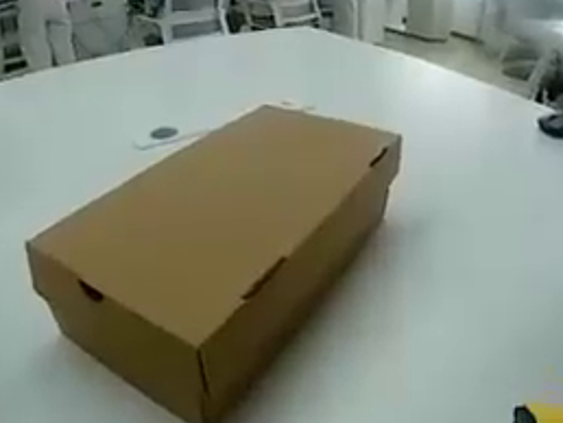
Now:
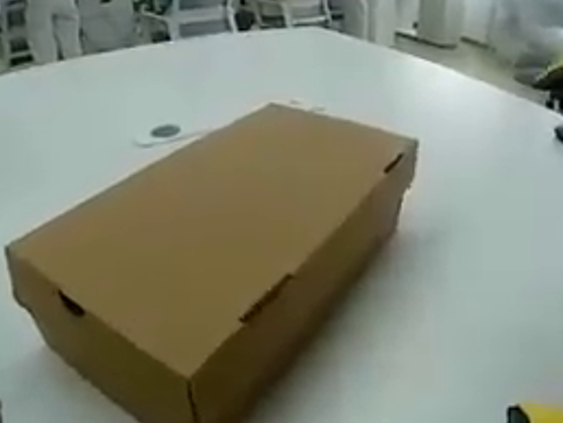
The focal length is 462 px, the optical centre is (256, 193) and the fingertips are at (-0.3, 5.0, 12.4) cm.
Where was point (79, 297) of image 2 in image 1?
[98, 284]
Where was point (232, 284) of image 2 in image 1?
[232, 265]
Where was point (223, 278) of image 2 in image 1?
[225, 262]
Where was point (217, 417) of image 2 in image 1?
[225, 384]
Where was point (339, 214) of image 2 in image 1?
[328, 205]
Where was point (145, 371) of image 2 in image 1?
[156, 351]
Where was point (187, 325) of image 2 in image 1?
[195, 303]
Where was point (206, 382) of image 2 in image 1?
[215, 351]
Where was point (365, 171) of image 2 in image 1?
[352, 165]
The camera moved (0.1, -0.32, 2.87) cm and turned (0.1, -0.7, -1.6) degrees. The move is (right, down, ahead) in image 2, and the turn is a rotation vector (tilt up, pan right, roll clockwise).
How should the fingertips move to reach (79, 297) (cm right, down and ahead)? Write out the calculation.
In image 1: (98, 284)
Lens distortion: too large to triangulate
Depth by eye ≈ 21.6 cm
Right of the camera ≈ -8.9 cm
Down from the camera ≈ 5.2 cm
Offset = (right, down, depth) - fingertips = (-8.9, 5.2, 21.6) - (-0.3, 5.0, 12.4) = (-8.6, 0.2, 9.2) cm
Would closing now pinch that exact spot? no
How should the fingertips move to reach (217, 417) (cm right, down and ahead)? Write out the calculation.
In image 1: (225, 384)
Lens distortion: too large to triangulate
Depth by eye ≈ 21.8 cm
Right of the camera ≈ -2.0 cm
Down from the camera ≈ 11.6 cm
Offset = (right, down, depth) - fingertips = (-2.0, 11.6, 21.8) - (-0.3, 5.0, 12.4) = (-1.7, 6.6, 9.4) cm
Would closing now pinch that exact spot? no
